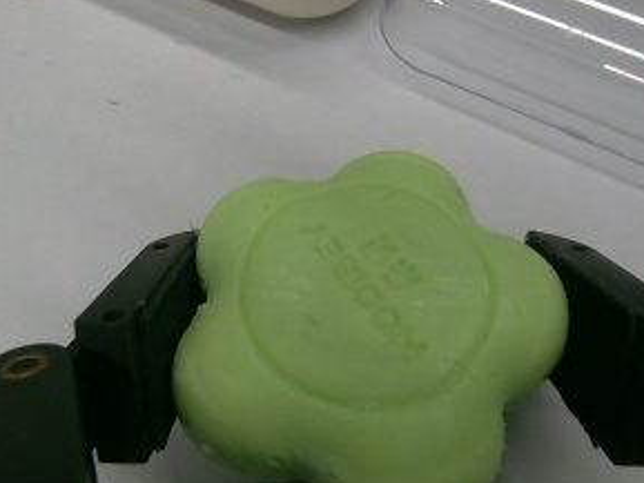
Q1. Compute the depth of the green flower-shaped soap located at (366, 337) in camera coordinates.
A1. 66 millimetres.

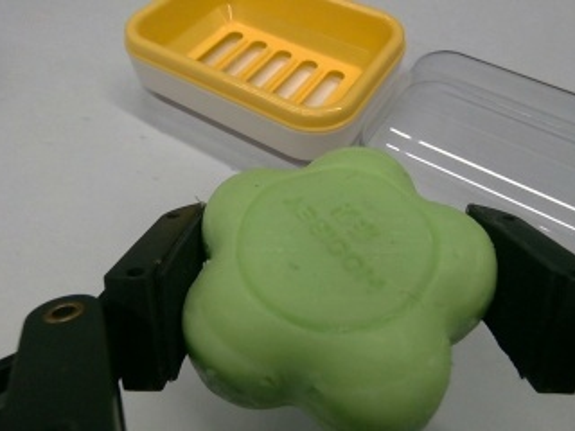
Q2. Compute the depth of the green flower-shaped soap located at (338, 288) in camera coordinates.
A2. 67 millimetres.

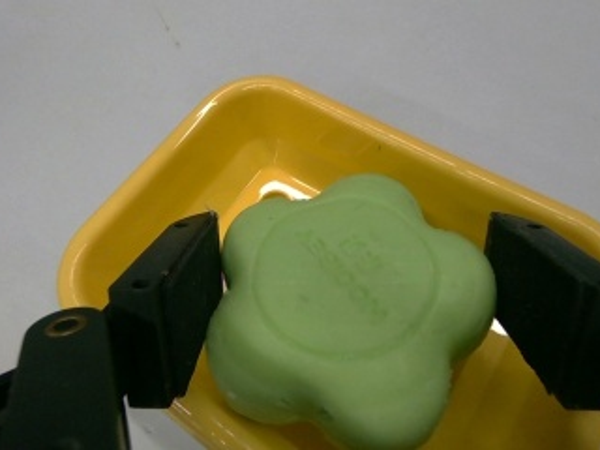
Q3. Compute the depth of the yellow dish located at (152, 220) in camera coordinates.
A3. 125 millimetres.

